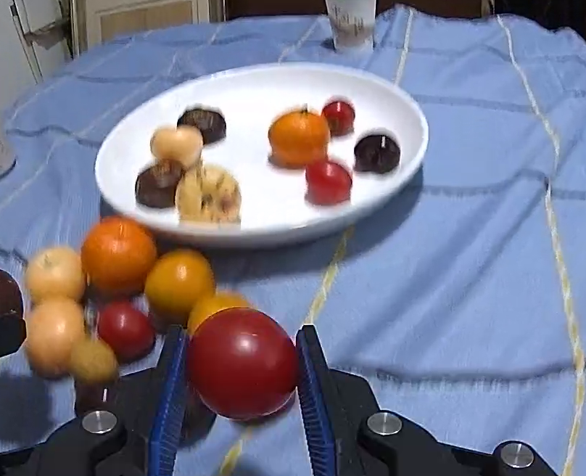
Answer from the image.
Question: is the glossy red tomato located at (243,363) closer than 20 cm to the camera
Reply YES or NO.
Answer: YES

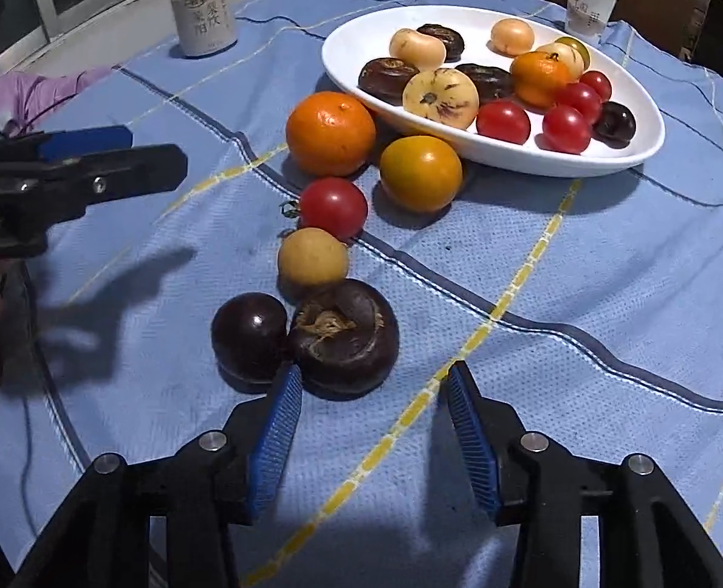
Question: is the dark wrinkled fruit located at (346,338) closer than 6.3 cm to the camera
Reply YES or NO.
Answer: NO

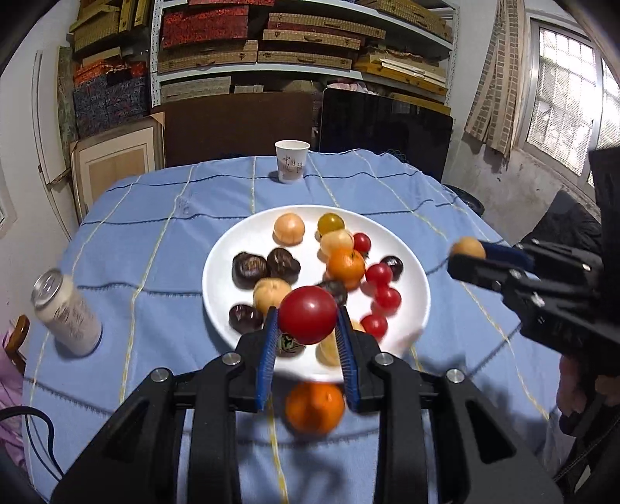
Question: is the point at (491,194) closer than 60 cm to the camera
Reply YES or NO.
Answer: NO

